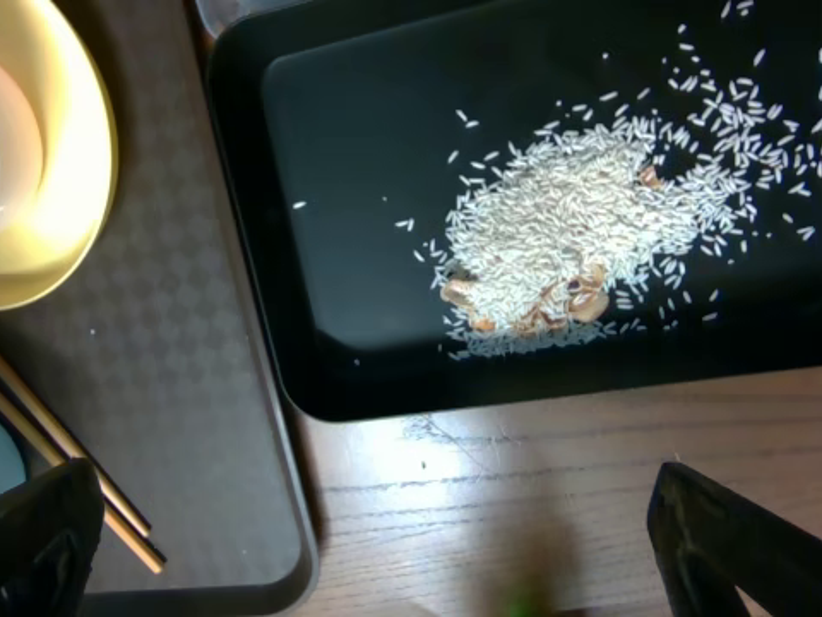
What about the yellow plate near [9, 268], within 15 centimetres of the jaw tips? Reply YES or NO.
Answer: NO.
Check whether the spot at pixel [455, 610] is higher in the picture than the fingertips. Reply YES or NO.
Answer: NO.
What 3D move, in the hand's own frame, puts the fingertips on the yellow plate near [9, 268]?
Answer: Left by 20.9 centimetres, then down by 4.1 centimetres, then forward by 22.6 centimetres.
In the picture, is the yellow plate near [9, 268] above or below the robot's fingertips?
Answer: Above.
